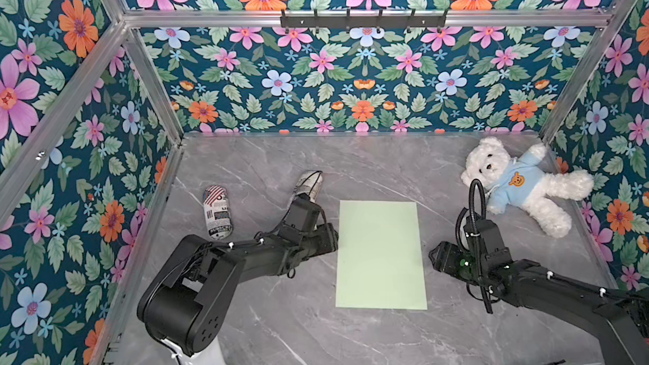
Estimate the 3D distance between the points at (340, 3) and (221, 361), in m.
0.798
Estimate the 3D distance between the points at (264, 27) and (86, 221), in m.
0.616
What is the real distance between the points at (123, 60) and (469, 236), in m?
0.932
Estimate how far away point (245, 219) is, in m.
1.033
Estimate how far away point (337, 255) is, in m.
0.967
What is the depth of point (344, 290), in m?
0.914
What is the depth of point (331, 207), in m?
1.049
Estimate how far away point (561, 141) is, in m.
1.200
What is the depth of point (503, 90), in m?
1.144
